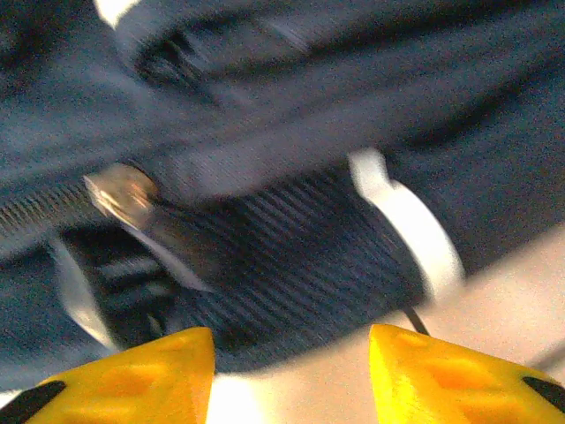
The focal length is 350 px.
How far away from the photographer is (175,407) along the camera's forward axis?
6.5 centimetres

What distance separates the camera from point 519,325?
0.137 metres

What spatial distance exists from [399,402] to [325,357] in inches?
2.44

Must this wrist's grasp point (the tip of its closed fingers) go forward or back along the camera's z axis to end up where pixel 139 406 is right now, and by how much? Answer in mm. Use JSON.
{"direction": "back", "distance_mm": 37}

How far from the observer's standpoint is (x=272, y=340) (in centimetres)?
9.1

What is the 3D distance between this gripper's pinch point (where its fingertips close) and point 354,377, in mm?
50

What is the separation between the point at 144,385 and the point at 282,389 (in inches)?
2.72

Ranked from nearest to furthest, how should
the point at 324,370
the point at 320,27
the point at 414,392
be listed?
the point at 414,392 < the point at 320,27 < the point at 324,370

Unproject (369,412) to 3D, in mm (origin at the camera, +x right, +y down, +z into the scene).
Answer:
(31, 71, 125)

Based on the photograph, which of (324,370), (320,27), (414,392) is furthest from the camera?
(324,370)

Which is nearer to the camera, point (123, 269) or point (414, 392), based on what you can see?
point (414, 392)

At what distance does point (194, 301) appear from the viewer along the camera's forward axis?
0.093 metres

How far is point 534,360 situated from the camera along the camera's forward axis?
133 millimetres

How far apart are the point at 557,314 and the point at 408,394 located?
0.114 meters

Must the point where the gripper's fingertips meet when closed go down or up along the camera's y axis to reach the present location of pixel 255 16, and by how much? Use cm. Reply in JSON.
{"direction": "up", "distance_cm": 8.2}

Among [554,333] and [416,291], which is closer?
[416,291]

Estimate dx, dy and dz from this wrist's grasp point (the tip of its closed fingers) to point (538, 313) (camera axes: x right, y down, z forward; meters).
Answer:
(0.101, 0.005, 0.046)

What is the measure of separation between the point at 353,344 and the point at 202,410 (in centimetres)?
6.7

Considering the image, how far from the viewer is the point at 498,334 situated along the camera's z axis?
0.136m

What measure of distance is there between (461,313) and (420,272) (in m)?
0.061

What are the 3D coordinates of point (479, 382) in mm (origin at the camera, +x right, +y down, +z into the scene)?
(39, 32, 67)

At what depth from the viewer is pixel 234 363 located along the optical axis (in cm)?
9.2

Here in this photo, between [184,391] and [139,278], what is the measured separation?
3.3cm

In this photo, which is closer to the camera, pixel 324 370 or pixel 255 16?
pixel 255 16

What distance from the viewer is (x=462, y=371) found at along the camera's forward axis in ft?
0.231

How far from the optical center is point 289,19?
8.4 centimetres

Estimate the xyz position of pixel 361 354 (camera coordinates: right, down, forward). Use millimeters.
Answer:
(30, 53, 131)
